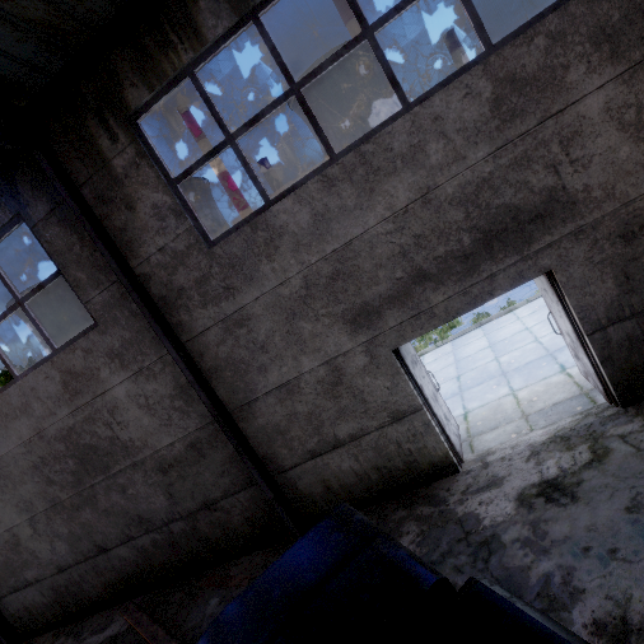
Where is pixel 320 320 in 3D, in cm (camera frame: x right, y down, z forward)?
(0, -2, 601)

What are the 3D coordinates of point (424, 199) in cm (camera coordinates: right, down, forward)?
(135, -159, 525)

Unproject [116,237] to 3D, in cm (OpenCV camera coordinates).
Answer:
(-309, -128, 652)

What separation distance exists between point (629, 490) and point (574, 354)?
261cm

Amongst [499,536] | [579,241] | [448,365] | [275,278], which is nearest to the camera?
[499,536]

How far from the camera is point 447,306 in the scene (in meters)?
5.49

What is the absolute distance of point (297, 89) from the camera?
17.7 feet

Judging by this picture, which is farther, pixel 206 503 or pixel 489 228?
pixel 206 503

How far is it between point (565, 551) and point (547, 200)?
3975 millimetres

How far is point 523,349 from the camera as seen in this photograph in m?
8.98

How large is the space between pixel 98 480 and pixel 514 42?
372 inches

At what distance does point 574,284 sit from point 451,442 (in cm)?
291

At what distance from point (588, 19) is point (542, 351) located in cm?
588

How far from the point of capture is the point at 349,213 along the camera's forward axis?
5.54m

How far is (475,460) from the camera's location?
6.10m

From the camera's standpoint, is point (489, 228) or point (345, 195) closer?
point (489, 228)

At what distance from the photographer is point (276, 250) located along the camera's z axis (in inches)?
233

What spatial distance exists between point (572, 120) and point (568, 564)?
485 cm

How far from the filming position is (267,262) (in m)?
6.00

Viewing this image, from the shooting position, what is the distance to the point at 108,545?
826 centimetres

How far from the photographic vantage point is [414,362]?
260 inches

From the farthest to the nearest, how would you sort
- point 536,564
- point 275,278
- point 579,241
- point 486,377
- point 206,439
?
point 486,377 > point 206,439 > point 275,278 > point 579,241 > point 536,564

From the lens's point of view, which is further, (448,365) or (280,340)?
(448,365)
